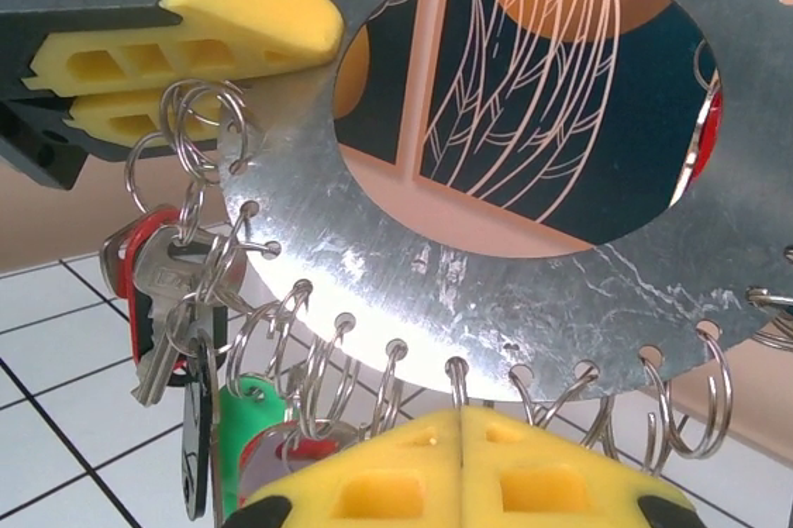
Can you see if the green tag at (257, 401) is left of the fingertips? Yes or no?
Yes
